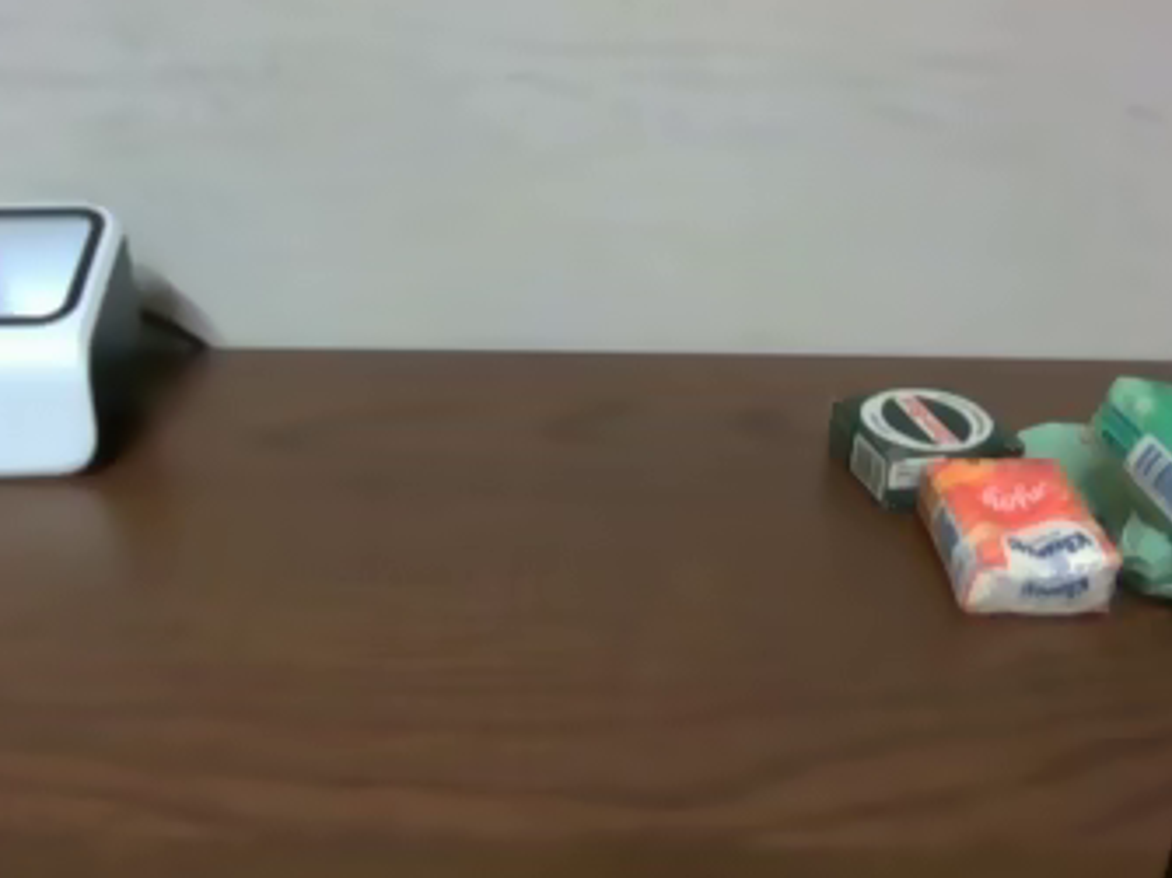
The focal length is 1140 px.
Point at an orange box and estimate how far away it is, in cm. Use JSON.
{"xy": [1033, 561], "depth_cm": 40.5}
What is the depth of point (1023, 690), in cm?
38.0
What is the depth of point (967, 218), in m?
0.587
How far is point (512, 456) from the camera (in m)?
0.521
